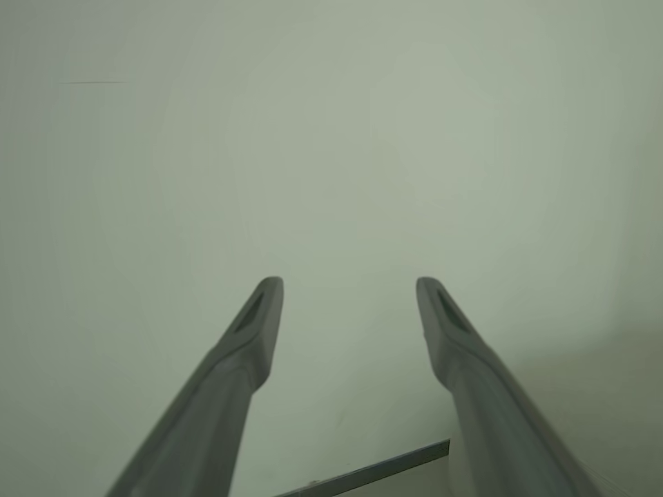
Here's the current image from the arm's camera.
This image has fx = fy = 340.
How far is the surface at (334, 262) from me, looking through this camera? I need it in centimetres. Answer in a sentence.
Seen from the camera, the surface at (334, 262) lies at a depth of 71.3 centimetres.
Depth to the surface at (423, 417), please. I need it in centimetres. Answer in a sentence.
Looking through the camera, the surface at (423, 417) is about 83.7 centimetres away.
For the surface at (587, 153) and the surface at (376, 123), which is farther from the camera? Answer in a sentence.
Measured from the camera, the farther of the surface at (587, 153) and the surface at (376, 123) is the surface at (587, 153).
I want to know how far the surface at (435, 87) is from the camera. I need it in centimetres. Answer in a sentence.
The camera is separated from the surface at (435, 87) by 72.0 centimetres.
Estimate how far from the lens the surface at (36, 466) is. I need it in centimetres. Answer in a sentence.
The camera is separated from the surface at (36, 466) by 57.3 centimetres.
